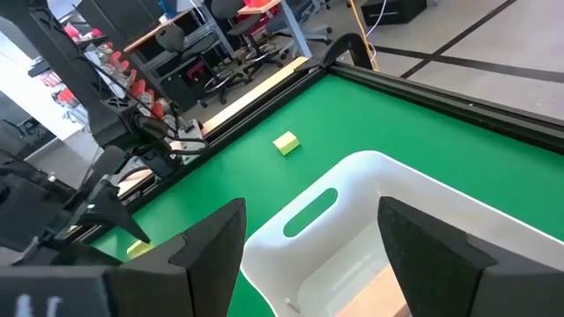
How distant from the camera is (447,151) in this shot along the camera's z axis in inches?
11.65

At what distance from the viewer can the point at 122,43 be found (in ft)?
11.436

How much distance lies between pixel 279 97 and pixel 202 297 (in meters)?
0.498

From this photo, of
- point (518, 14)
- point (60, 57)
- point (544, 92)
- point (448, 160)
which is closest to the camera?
point (448, 160)

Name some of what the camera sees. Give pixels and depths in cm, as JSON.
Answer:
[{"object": "yellow cube", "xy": [285, 143], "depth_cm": 42.2}, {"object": "worktop", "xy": [424, 123], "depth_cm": 34.1}]

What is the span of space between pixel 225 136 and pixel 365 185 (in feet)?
1.140

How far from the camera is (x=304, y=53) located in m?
2.634

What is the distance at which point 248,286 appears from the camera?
29.0cm

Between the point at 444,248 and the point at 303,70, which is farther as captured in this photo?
the point at 303,70

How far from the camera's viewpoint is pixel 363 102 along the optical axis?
43.0cm

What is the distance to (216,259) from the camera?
0.073 metres

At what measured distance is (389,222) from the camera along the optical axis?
3.76 inches

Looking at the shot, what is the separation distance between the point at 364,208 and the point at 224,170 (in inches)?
11.22

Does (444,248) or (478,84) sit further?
(478,84)

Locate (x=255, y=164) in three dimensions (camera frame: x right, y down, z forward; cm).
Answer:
(-4.3, 0.4, 44.7)

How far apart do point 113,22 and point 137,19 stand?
0.283 m

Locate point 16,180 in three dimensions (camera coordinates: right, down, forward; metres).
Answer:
(-0.240, 0.017, 0.256)

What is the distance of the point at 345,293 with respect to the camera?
0.238 metres
